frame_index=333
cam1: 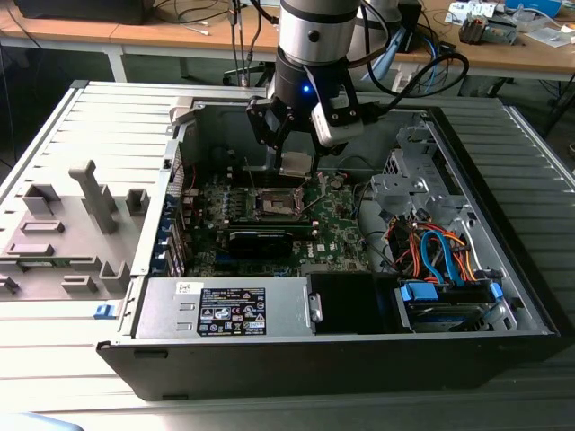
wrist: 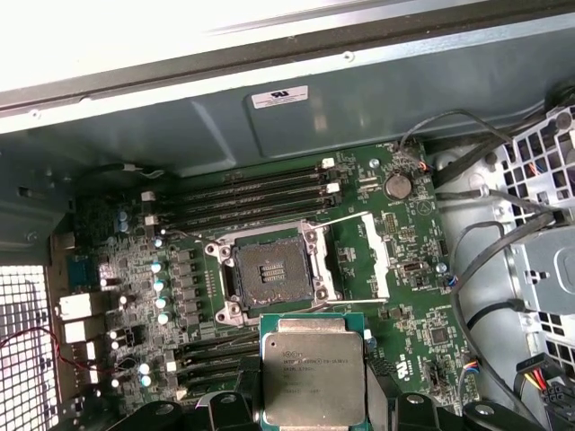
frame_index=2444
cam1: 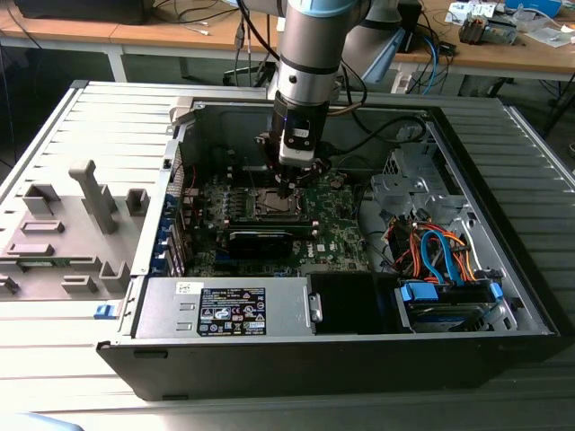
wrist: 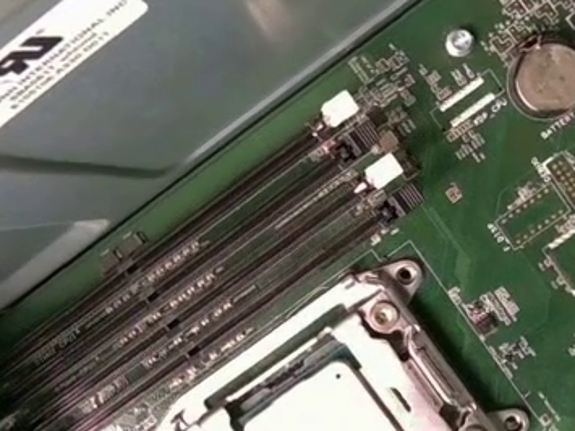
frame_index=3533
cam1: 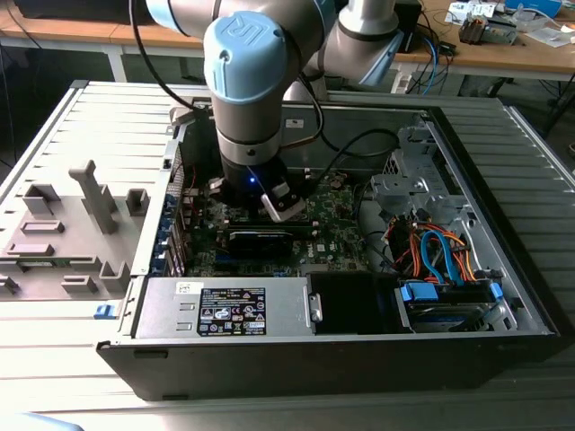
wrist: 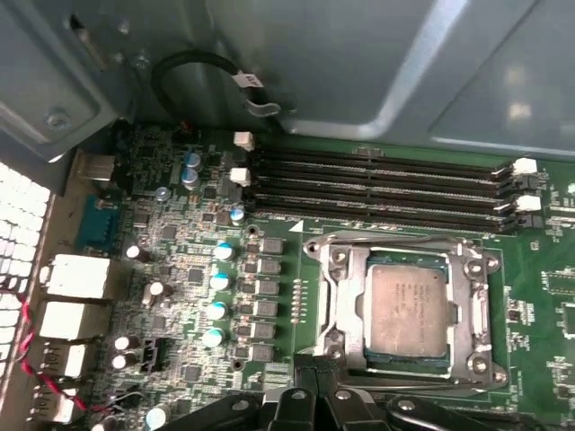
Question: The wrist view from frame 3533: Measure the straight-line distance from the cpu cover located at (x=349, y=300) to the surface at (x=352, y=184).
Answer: 2.4 inches

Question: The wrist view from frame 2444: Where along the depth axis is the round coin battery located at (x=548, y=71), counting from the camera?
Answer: 6.9 inches

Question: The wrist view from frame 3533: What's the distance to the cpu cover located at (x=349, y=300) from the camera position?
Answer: 6.8 inches

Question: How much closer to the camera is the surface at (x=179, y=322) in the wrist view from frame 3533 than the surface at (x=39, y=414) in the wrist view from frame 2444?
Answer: 1.2 inches

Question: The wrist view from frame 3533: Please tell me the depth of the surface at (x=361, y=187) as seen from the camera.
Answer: 7.6 inches

